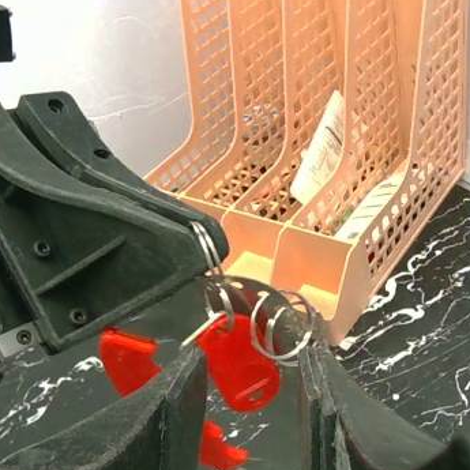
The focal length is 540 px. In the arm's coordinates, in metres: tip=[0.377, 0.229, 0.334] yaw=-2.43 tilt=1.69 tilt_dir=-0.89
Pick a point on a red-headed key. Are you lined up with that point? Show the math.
Red-headed key: pixel (247, 378)
Spot straight below the gripper: below the image
Error right in the image: about -0.010 m
Error up in the image: about 0.016 m
Image right, in the arm's axes = (cos(yaw), sin(yaw)) = (cos(-2.43), sin(-2.43)) = (-0.757, -0.653)
Image up, in the arm's axes = (-sin(yaw), cos(yaw)) = (0.653, -0.757)
Move = error right * image right + error up * image up = -0.010 * (-0.757, -0.653) + 0.016 * (0.653, -0.757) = (0.018, -0.006) m
Goal = tip + move = (0.377, 0.229) + (0.018, -0.006) = (0.395, 0.223) m
Distance to move = sqrt(0.018^2 + (-0.006)^2) = 0.019 m
Lined up (within 0.02 m)? 0.019 < 0.02, so yes
